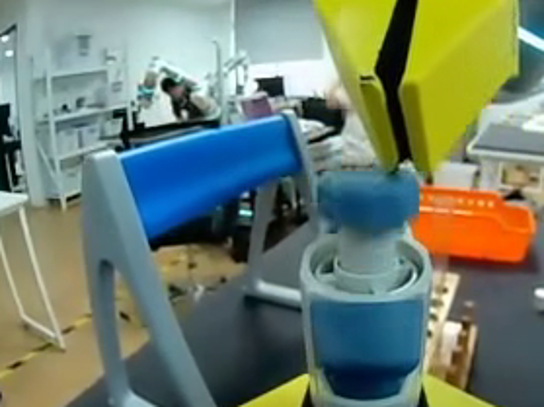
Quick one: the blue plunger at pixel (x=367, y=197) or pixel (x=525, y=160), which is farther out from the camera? Pixel (x=525, y=160).
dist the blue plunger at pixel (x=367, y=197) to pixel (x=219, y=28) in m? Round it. ~7.0 m.
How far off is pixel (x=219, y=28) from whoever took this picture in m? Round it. ~6.4 m.
